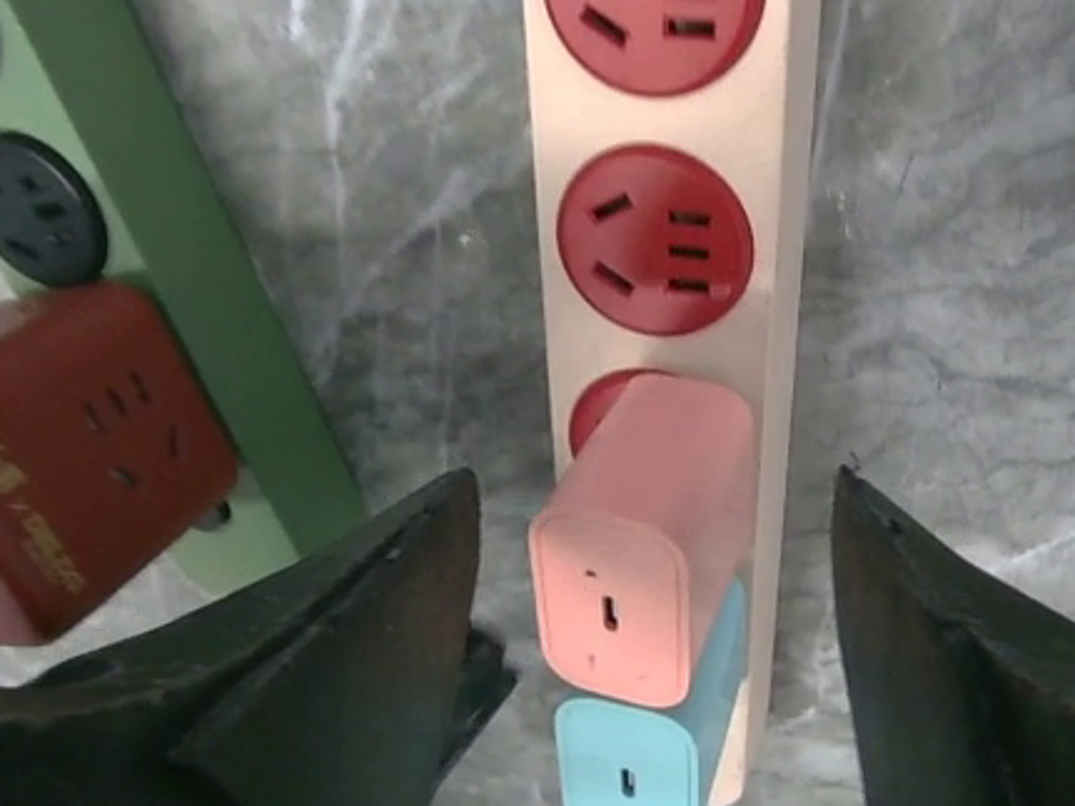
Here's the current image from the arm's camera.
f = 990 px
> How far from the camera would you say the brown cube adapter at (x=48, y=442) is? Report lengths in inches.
7.4 in
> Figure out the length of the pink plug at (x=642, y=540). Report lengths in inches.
2.3 in
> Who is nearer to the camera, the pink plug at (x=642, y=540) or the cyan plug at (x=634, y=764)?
the pink plug
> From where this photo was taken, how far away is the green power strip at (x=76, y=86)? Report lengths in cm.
20.5 cm
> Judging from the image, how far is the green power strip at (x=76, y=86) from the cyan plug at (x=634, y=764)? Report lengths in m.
0.180 m
